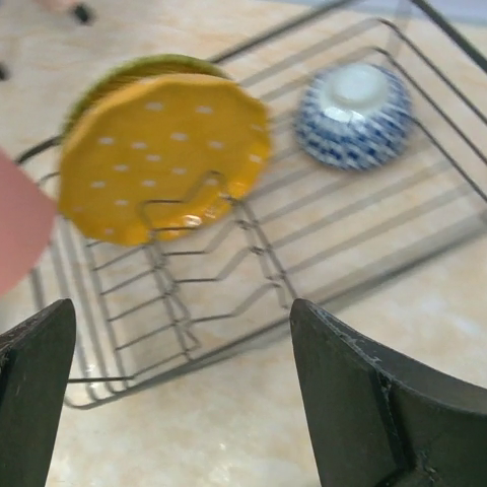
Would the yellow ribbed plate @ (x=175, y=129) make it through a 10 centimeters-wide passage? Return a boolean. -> False
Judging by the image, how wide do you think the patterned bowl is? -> It measures about 10.6 centimeters.
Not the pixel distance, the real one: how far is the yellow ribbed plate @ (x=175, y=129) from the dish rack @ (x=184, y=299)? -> 17.1 centimeters or so.
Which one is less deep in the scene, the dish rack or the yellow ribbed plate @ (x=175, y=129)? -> The yellow ribbed plate is nearer the lens.
